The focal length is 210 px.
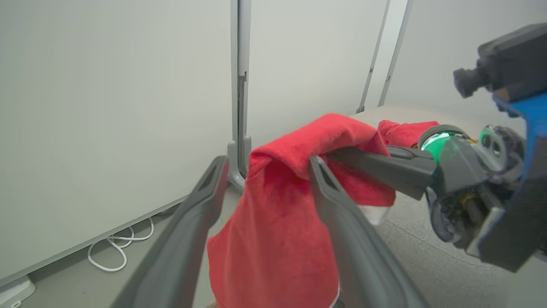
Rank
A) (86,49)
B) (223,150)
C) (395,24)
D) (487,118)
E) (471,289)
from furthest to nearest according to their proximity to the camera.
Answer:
(395,24) → (487,118) → (223,150) → (86,49) → (471,289)

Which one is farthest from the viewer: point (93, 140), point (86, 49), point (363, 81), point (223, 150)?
point (363, 81)

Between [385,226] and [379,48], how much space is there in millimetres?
1354

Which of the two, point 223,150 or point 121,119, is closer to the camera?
point 121,119

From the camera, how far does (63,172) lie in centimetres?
48.1

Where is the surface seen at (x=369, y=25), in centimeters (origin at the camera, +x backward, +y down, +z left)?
(-121.6, -72.0, -56.3)

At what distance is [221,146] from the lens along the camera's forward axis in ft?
2.648

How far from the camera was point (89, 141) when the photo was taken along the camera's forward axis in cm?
49.9

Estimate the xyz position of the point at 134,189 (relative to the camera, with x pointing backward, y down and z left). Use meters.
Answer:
(-0.623, 0.127, 0.425)

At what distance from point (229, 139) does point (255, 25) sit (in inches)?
16.46

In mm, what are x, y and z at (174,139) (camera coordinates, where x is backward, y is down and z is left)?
(-660, -26, 316)

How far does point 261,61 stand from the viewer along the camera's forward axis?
2.582 feet

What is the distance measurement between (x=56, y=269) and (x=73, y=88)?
1.759 feet

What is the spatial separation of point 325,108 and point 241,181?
69.0 cm

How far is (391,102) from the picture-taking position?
4.555 feet

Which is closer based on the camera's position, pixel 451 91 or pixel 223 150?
pixel 223 150

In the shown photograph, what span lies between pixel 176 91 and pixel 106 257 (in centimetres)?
55.0

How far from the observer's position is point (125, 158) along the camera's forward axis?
575mm

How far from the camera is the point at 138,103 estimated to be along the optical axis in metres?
0.548

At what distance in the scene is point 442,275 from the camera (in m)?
0.314

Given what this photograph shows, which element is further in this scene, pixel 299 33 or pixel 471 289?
pixel 299 33

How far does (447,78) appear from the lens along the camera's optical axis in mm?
1124

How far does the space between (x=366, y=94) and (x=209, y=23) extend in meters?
1.263
